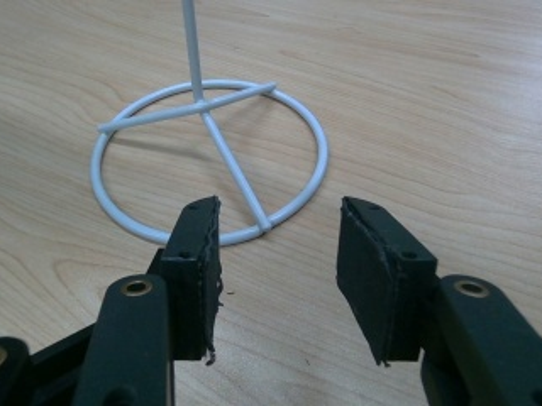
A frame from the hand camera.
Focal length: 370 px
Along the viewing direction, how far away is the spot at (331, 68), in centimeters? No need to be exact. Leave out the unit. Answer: 28
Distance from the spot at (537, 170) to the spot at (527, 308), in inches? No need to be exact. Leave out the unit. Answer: 4
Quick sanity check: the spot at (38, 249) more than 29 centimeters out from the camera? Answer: nope
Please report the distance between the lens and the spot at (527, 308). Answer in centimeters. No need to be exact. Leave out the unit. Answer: 16
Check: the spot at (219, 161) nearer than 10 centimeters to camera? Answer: nope
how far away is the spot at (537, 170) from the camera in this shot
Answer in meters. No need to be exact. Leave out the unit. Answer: 0.21
